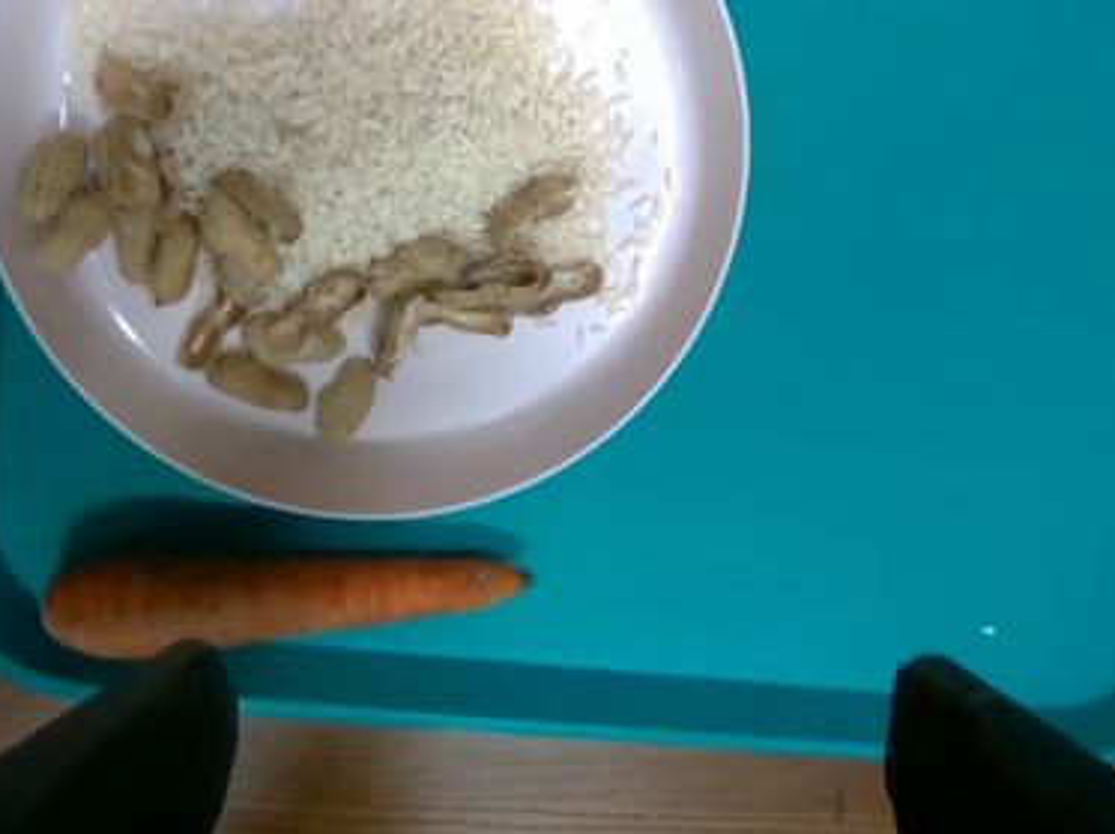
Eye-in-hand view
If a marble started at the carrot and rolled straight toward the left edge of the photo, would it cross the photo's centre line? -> No
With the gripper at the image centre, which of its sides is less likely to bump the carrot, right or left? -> Right
